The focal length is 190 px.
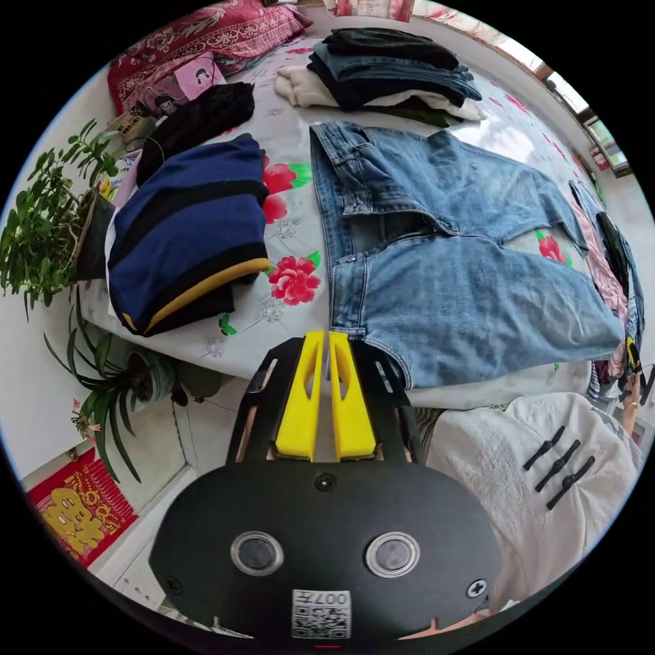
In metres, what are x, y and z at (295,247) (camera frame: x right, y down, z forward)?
(-0.066, -0.155, 0.327)

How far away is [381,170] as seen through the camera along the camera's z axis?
0.857 ft

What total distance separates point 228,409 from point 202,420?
1.160ft

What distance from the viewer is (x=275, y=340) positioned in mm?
331

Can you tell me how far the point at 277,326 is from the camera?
0.33 metres

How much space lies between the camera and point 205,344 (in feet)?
1.10

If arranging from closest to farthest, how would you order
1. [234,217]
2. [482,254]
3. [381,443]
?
[381,443] → [234,217] → [482,254]

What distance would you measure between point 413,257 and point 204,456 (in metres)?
2.26

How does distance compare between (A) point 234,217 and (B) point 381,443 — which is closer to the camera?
(B) point 381,443

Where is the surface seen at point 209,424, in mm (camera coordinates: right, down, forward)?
(-1079, 810, 1365)

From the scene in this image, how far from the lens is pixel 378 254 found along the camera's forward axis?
0.30 metres

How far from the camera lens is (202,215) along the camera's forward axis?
0.21m

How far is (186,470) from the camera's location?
54.57 inches

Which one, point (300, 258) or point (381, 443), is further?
point (300, 258)

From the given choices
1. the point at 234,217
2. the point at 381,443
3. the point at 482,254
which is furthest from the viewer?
the point at 482,254

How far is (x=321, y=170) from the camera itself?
30.5 centimetres

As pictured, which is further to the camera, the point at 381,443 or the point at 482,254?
the point at 482,254

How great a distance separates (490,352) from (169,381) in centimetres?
131.5

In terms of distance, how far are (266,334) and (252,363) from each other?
63 mm

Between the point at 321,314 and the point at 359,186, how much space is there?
9.63 inches

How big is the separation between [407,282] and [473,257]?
0.523 feet

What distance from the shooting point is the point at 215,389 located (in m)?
0.88

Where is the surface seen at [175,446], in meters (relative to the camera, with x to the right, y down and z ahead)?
(-1.595, 1.165, 1.346)
